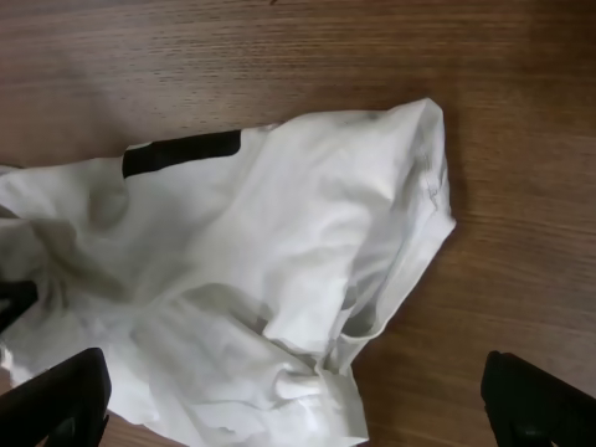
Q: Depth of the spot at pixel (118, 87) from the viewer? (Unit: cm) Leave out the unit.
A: 27
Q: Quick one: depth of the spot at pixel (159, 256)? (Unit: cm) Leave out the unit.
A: 28
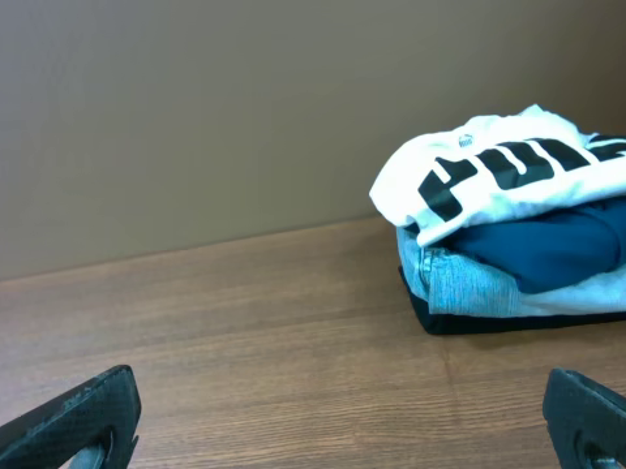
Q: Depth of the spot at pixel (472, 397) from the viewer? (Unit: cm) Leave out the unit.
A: 30
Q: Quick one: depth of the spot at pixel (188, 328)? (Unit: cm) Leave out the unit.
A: 47
